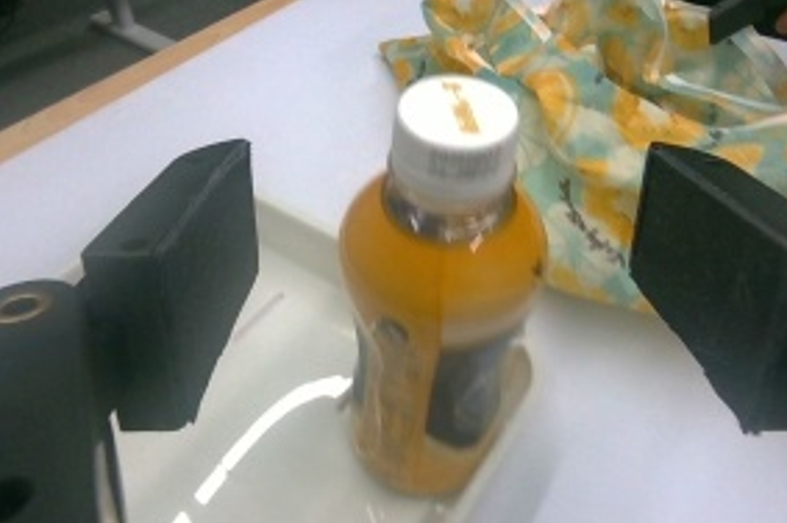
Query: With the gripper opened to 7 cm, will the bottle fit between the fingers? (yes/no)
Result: yes
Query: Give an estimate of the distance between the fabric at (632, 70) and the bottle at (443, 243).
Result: About 32.0 cm, straight-line.
